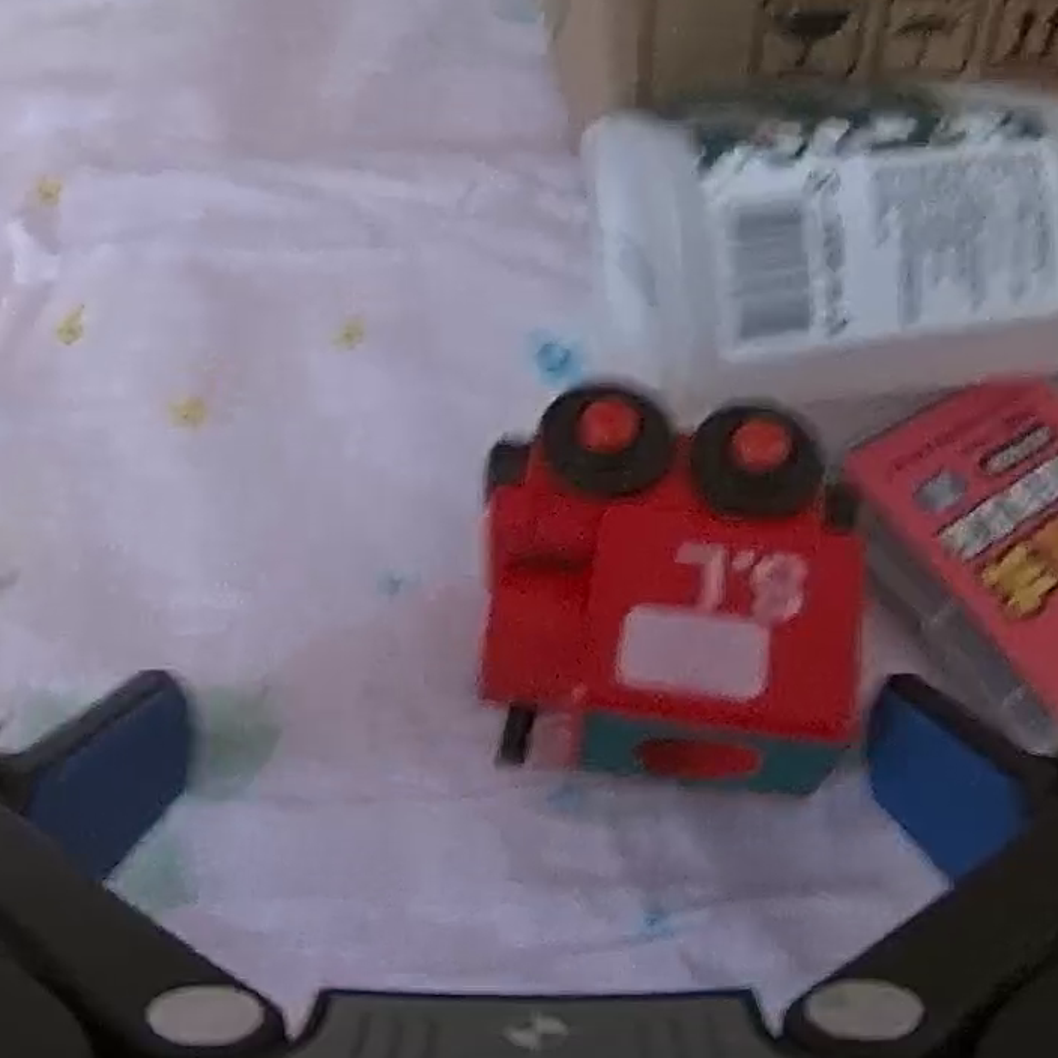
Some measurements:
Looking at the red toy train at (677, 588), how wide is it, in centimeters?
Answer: 4.8cm
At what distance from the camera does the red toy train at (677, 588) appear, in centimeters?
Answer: Somewhere near 13.8cm.
